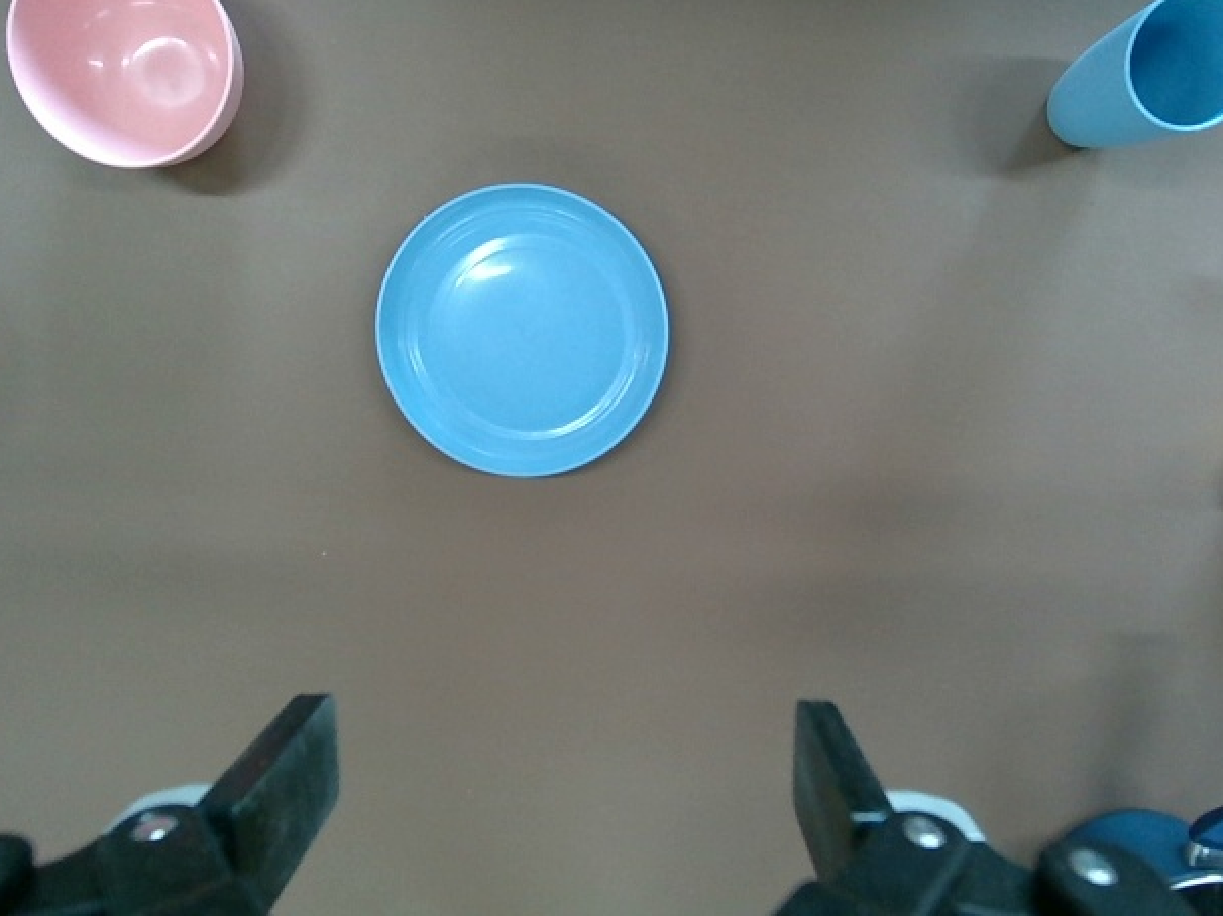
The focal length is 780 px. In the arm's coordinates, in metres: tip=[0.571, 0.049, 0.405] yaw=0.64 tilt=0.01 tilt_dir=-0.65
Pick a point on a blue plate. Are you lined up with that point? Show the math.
Blue plate: pixel (523, 315)
Going straight down, the gripper lands at: (602, 450)
Error right in the picture ~ -0.054 m
Error up in the picture ~ 0.095 m
Picture right, in the arm's axes = (cos(yaw), sin(yaw)) = (cos(0.64), sin(0.64)) = (0.802, 0.597)
Picture up, in the arm's axes = (-sin(yaw), cos(yaw)) = (-0.597, 0.802)
Move = error right * picture right + error up * picture up = -0.054 * (0.802, 0.597) + 0.095 * (-0.597, 0.802) = (-0.100, 0.044) m
Target = tip + move = (0.571, 0.049) + (-0.100, 0.044) = (0.471, 0.093) m
Distance to move = sqrt((-0.100)**2 + 0.044**2) = 0.109 m
Lined up (within 0.02 m)? 0.109 >= 0.02, so no
